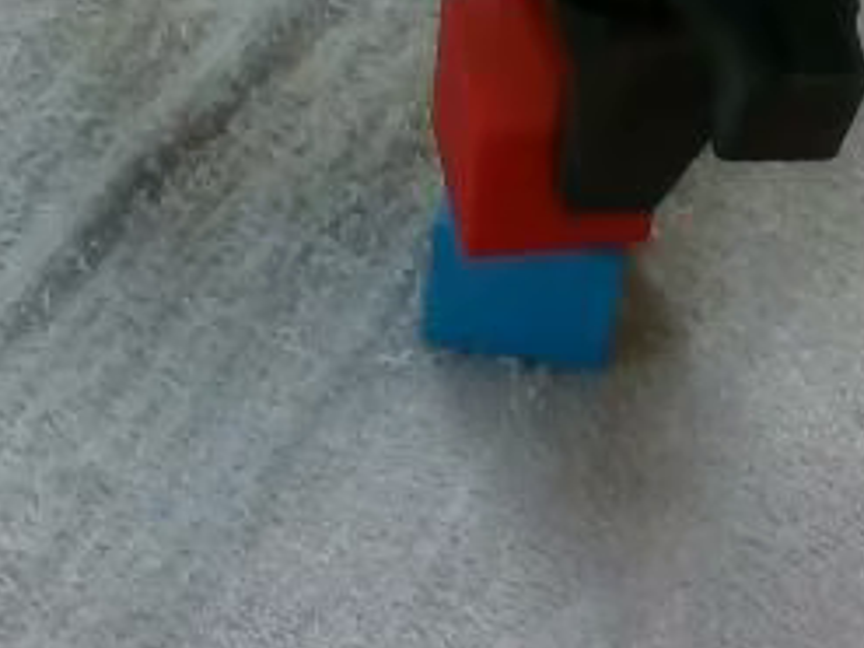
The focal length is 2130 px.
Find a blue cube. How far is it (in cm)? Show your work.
Position in the image: (543, 306)
Edges: (428, 273), (616, 313)
Size in the image = √((616 - 428)² + (313 - 273)²) = 192 px
Real size ≈ 4.2 cm
Distance from the camera = focal length · real size / size in the image = 2130 · 4.2 / 192 = 46.6 cm
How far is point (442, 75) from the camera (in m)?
0.430
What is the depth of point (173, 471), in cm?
44.9
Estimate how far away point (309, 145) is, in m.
0.512
